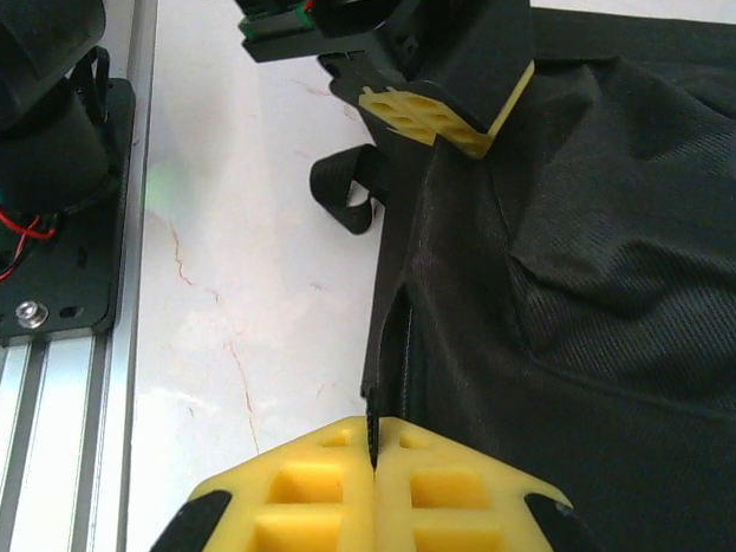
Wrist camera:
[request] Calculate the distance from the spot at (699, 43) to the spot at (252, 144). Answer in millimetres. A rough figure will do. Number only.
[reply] 281
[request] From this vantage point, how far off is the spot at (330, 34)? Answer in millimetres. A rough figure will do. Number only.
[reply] 137
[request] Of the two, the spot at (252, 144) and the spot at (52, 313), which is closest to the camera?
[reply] spot at (52, 313)
